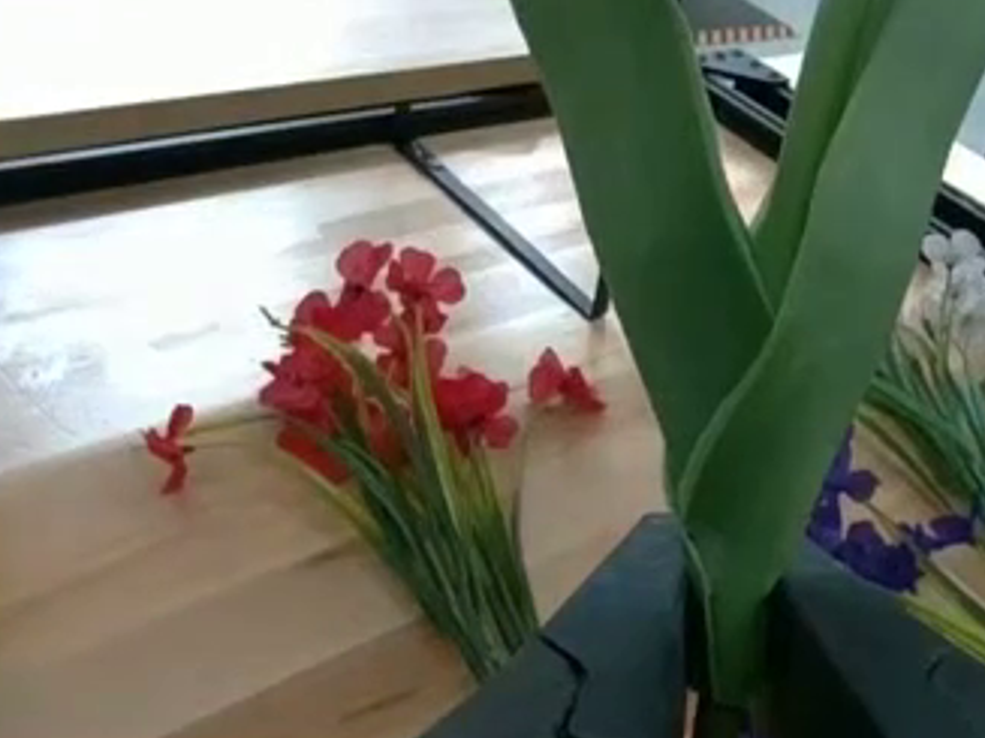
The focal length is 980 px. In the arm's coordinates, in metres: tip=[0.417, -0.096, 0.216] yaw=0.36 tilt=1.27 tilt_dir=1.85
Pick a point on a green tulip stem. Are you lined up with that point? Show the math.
Green tulip stem: pixel (826, 302)
Where the gripper would land if lowered vertically: (726, 569)
Error right in the image ≈ 0.001 m
Error up in the image ≈ 0.008 m
Image right, in the arm's axes = (cos(yaw), sin(yaw)) = (cos(0.36), sin(0.36)) = (0.936, 0.352)
Image up, in the arm's axes = (-sin(yaw), cos(yaw)) = (-0.352, 0.936)
Move = error right × image right + error up × image up = 0.001 × (0.936, 0.352) + 0.008 × (-0.352, 0.936) = (-0.002, 0.008) m
Target = tip + move = (0.417, -0.096) + (-0.002, 0.008) = (0.415, -0.088) m
Distance to move = √((-0.002)² + 0.008²) = 0.008 m
Lined up (within 0.02 m)? 0.008 < 0.02, so yes
